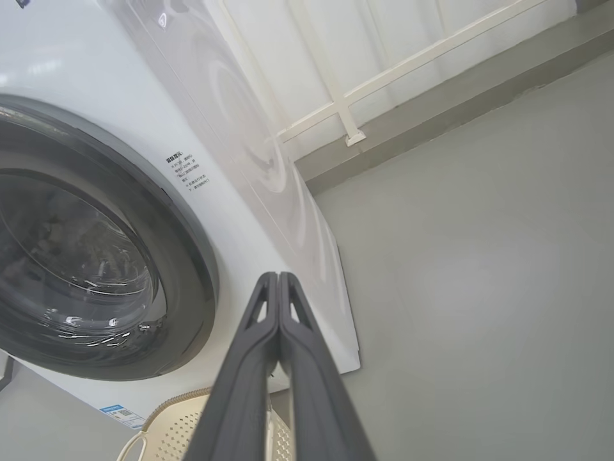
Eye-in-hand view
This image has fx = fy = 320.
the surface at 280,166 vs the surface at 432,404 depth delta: 11.3 centimetres
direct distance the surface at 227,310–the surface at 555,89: 113.9 centimetres
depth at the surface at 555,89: 98.3 centimetres
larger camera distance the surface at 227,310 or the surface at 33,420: the surface at 33,420
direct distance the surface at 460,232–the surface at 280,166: 42.8 centimetres
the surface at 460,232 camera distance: 72.9 centimetres
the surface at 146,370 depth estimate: 47.5 centimetres
